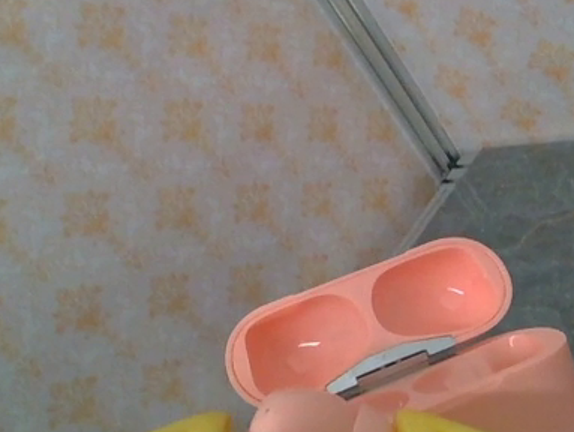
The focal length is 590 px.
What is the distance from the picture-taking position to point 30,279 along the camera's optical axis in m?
0.573

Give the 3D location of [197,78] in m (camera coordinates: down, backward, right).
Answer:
(-0.153, -0.657, -0.100)

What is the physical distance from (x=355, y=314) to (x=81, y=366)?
0.544 m

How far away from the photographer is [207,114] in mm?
665

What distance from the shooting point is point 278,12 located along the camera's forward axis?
2.323 ft

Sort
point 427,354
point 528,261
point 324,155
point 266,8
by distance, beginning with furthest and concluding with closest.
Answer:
point 324,155 > point 266,8 > point 528,261 > point 427,354

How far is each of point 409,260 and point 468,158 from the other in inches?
28.11

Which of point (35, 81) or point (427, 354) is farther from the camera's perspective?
point (35, 81)

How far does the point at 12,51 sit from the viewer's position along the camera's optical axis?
55.9 cm

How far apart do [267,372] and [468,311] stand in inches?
1.73

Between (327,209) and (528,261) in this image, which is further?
(327,209)

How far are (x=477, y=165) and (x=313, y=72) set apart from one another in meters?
0.242

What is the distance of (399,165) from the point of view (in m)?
0.816

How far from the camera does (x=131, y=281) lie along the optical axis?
2.048ft

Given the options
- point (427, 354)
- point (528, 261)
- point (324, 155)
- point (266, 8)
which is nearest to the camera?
point (427, 354)

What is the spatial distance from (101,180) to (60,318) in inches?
5.63

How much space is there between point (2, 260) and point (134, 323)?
5.71 inches

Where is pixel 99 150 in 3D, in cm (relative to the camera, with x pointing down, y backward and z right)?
(-6.6, -60.4, -19.0)

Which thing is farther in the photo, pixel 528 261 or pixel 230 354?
pixel 528 261

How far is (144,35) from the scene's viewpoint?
2.051ft

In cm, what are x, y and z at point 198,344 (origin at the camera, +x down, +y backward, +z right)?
(14.5, -66.7, -9.9)

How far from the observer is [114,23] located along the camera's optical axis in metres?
0.608

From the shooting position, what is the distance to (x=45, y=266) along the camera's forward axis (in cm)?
58.0
